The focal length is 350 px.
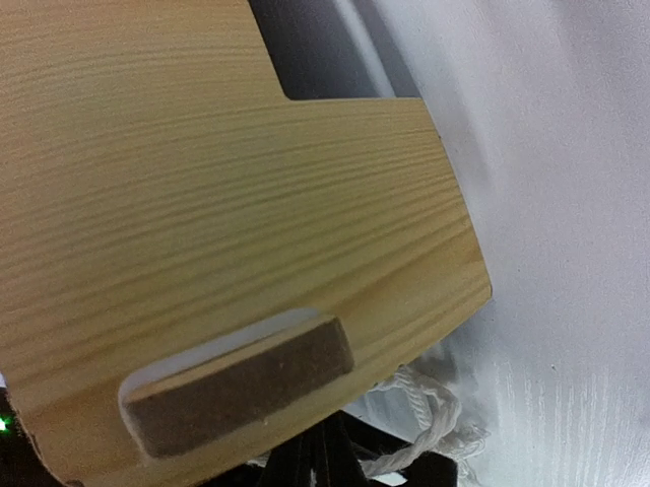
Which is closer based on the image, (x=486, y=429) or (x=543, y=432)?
(x=543, y=432)

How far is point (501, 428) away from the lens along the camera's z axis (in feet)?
0.326

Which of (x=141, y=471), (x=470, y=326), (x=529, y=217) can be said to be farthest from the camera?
(x=470, y=326)

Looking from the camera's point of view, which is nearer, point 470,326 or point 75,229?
point 75,229

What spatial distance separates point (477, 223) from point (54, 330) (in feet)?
0.329

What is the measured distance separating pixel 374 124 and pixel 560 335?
0.074 metres

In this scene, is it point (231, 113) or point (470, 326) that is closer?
point (231, 113)

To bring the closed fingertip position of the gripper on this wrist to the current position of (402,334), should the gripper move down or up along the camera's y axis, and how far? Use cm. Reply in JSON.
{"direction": "up", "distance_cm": 3.2}

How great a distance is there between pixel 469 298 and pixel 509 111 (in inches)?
1.96

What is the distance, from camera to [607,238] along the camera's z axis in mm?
60

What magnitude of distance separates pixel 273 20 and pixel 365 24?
0.062 m

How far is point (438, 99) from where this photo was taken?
0.088 metres

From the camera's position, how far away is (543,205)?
7.2cm

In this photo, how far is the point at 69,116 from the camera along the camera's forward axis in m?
0.048

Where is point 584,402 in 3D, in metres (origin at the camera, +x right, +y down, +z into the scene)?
(0.075, 0.044, 0.071)

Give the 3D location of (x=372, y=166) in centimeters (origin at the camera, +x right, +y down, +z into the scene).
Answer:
(1.3, -1.8, 7.8)

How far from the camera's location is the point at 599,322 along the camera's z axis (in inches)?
2.57

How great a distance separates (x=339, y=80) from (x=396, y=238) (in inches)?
2.83

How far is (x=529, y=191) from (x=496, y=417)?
0.257 ft

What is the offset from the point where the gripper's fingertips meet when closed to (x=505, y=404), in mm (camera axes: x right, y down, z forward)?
(63, 1, 3)

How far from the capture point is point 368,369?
0.068 metres

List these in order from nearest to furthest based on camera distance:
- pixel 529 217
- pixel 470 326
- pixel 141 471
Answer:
pixel 141 471 < pixel 529 217 < pixel 470 326

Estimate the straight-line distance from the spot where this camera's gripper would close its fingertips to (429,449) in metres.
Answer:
0.045

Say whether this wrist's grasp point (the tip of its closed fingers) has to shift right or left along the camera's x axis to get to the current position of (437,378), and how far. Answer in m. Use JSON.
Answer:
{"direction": "right", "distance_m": 0.046}

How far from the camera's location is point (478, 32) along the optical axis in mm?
70

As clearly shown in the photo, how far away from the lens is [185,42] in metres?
0.061

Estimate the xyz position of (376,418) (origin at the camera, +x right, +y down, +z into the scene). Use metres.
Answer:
(0.031, 0.092, 0.167)
